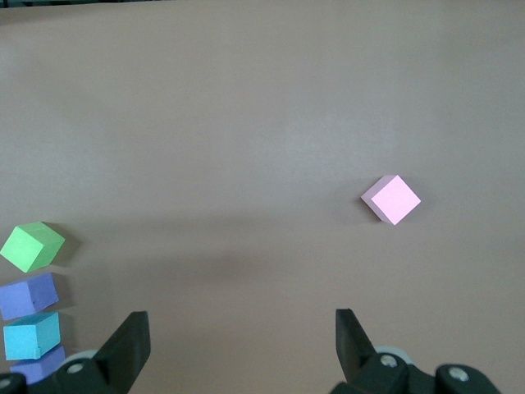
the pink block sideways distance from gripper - right: 0.224 m
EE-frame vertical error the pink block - up: 0.014 m
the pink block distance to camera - 0.519 m
